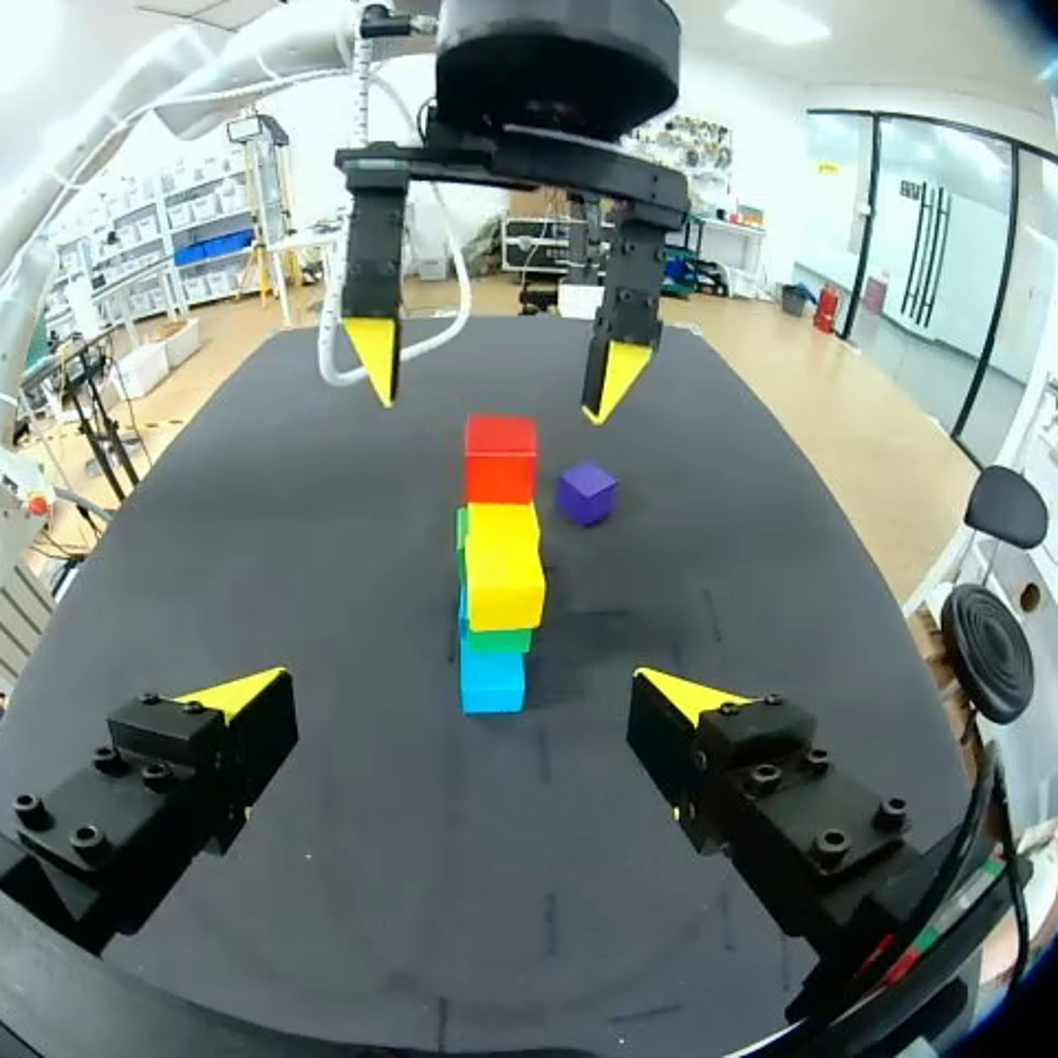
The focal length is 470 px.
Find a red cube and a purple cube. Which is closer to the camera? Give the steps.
Red cube: pixel (501, 446), depth: about 20.1 cm
Purple cube: pixel (585, 486), depth: about 32.1 cm
Comparison: 20.1 < 32.1
Closer: red cube
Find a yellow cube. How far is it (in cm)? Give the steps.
Location: (505, 585)
Edge pixels: (505, 543), (505, 629)
Size in pixels = 629 - 543 = 86 px
True size: about 3.6 cm
Depth = focal length * true size / size in pixels = 470 * 3.6 / 86 = 19.7 cm
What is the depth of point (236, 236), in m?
3.28
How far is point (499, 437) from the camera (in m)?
0.20
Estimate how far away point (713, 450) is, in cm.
40.4
